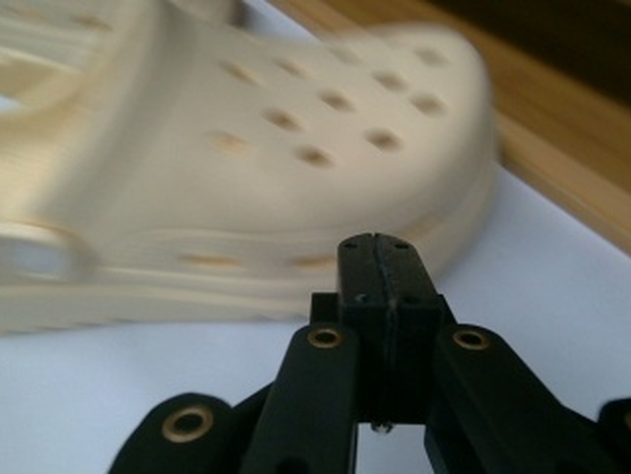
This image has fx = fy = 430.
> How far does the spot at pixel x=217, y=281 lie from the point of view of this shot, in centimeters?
about 16.8 cm
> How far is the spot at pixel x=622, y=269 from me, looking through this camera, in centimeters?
about 17.4 cm
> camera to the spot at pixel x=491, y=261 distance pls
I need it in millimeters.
about 183 mm
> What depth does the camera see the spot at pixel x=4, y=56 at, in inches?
about 9.6 in
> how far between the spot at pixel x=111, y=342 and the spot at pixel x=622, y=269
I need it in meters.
about 0.216 m
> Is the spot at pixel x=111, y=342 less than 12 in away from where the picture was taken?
yes
